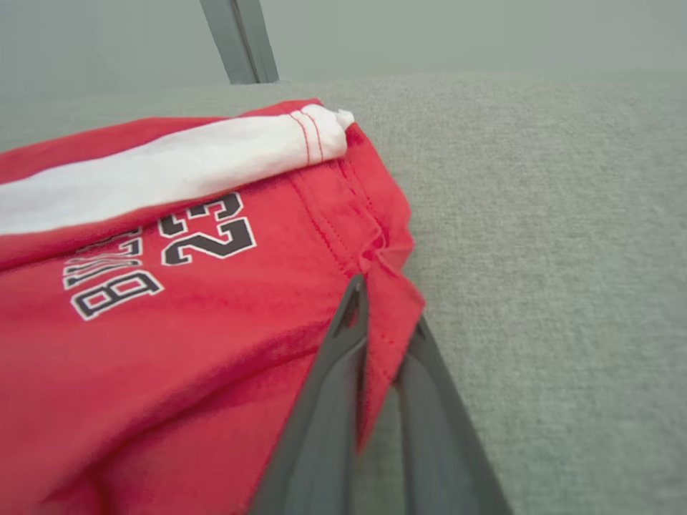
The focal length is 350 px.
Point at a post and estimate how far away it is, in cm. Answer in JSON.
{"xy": [241, 40], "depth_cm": 48.6}
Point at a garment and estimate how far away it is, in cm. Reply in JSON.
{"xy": [123, 285], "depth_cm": 11.3}
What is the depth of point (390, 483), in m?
0.085
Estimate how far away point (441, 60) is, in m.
0.496
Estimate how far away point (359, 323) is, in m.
0.084
